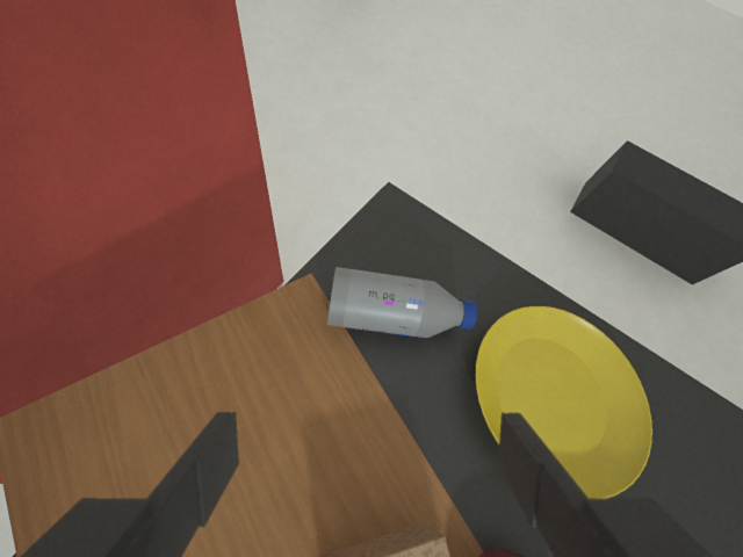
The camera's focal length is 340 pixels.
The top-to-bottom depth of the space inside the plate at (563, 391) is 0.02 m.
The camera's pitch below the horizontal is 61°.
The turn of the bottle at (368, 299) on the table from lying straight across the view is 5°.
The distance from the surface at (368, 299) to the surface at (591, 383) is 0.26 m.
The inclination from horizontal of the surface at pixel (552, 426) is 0°.
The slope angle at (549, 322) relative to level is 33°.
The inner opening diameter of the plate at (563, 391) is 0.18 m.
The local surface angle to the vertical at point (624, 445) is 58°.
